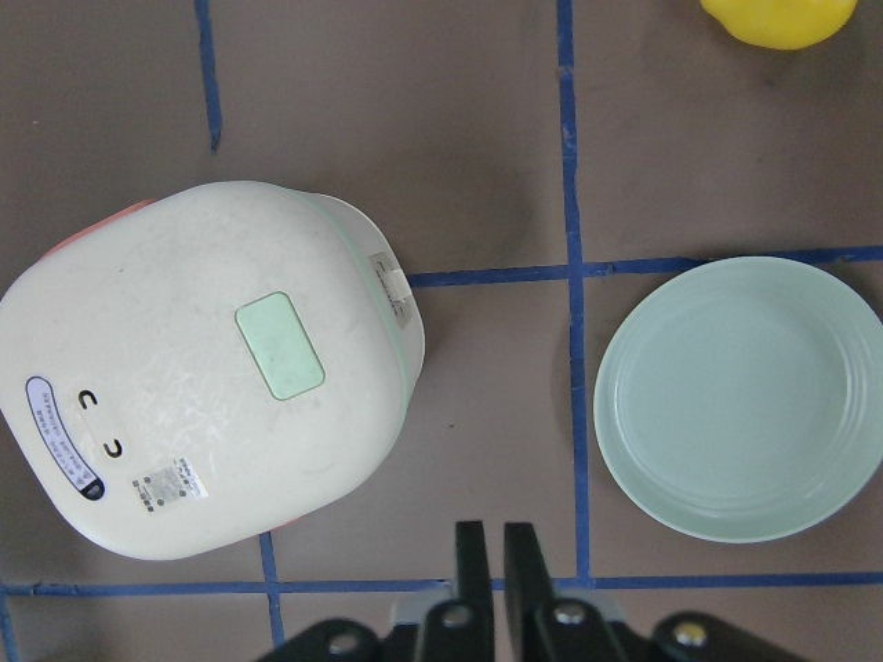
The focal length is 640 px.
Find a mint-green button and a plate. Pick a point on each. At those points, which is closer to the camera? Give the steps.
Mint-green button: pixel (271, 327), depth ≈ 27.8 cm
Plate: pixel (740, 385), depth ≈ 44.4 cm
Comparison: 27.8 < 44.4
Closer to the camera: mint-green button
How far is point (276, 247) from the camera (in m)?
0.275
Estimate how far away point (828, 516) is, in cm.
44.4
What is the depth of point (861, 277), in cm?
43.1
